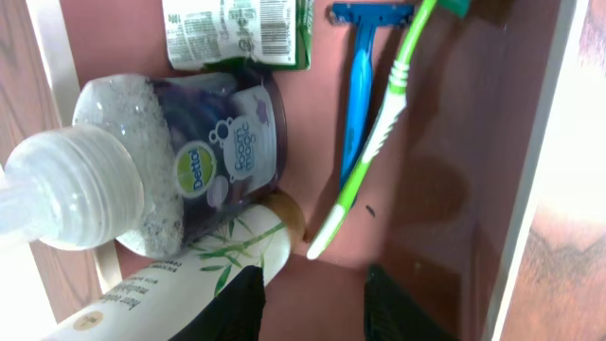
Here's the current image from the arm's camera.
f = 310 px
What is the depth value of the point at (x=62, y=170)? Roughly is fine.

~9 centimeters.

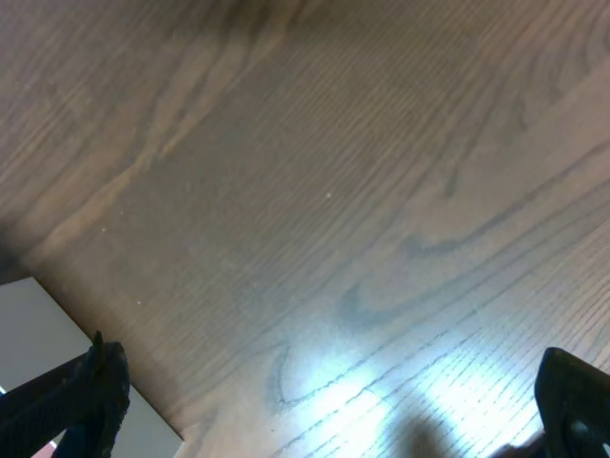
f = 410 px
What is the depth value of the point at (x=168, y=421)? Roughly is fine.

~36 centimeters.

